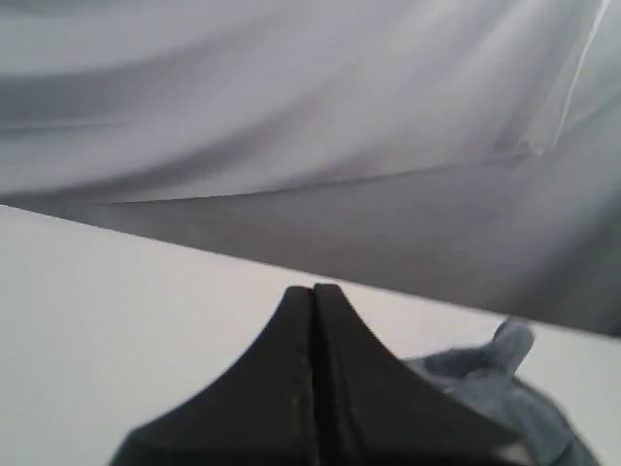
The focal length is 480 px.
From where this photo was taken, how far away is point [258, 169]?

1.096 m

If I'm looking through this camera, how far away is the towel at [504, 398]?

0.479 m

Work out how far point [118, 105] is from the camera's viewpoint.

1.032 m

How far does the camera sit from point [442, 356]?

0.540 m

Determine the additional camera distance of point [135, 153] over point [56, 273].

0.463 m

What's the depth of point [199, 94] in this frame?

1.016 m

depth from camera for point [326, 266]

1.197 m

